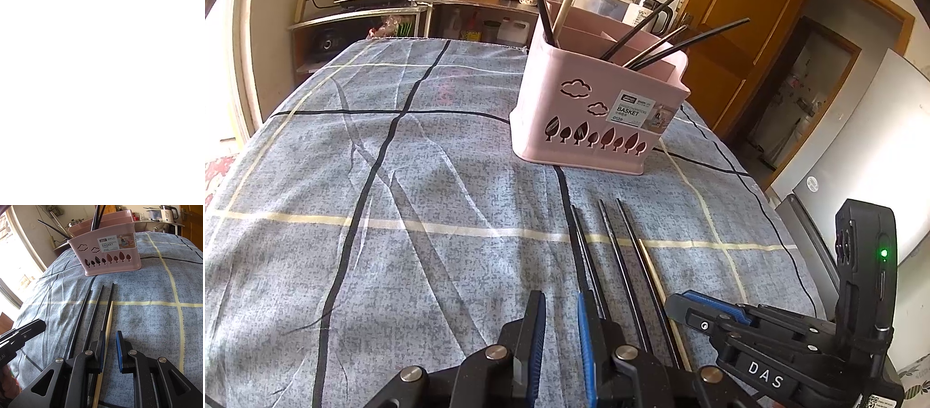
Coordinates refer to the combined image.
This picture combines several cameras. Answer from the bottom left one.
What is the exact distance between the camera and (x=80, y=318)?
165mm

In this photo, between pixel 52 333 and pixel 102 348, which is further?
pixel 52 333

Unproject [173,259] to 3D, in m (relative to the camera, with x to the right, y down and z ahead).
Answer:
(0.184, -0.129, 0.178)

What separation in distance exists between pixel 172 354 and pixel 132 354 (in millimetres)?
65

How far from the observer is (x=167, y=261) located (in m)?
0.179

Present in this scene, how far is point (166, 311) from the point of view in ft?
0.386

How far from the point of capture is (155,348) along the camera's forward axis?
98 mm

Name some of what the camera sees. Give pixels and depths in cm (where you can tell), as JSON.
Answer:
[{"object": "pink divided chopstick basket", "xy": [110, 253], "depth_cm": 18.1}, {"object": "kettle", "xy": [167, 212]}]

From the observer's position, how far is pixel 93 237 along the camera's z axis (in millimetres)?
154

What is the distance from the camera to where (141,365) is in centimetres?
5.7

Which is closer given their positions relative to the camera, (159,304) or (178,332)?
(178,332)

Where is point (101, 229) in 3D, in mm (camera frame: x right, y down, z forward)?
(-3, -144, 136)

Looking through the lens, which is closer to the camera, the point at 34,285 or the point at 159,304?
the point at 159,304

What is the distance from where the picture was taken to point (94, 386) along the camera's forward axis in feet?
0.311

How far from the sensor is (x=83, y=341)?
139 mm

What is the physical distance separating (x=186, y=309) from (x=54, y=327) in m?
0.239

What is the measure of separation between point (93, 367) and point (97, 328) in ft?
0.266

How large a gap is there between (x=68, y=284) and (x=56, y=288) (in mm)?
47
